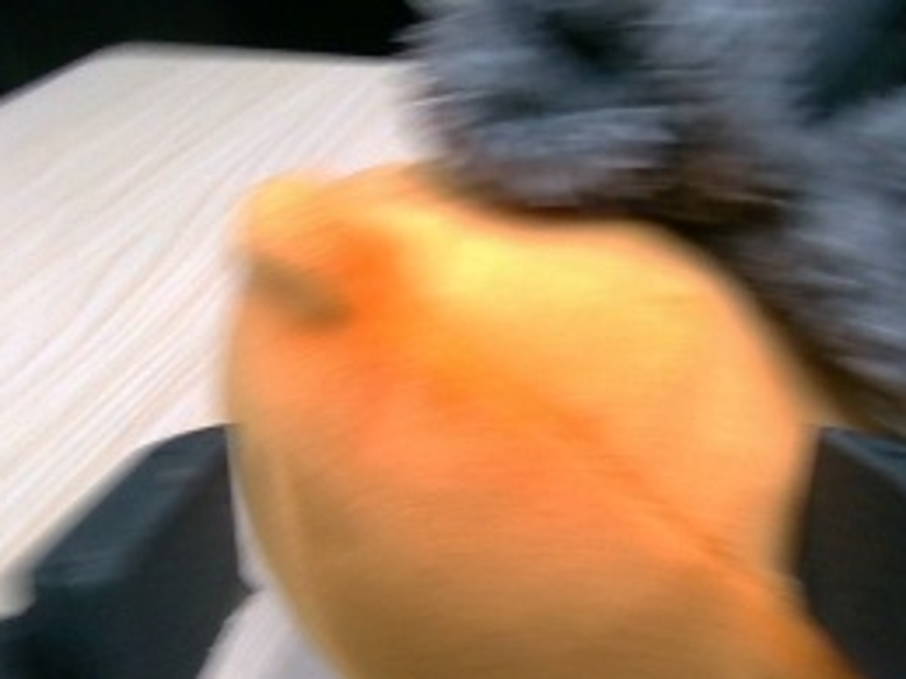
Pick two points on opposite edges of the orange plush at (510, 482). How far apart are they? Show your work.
Actual span ≈ 7.1 cm
Edges: (254, 524), (813, 433)
Span in the image = sqrt((813 - 254)^2 + (524 - 433)^2) = 566 px
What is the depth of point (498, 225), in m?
0.093
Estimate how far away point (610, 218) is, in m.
0.097
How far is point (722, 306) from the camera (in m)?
0.092
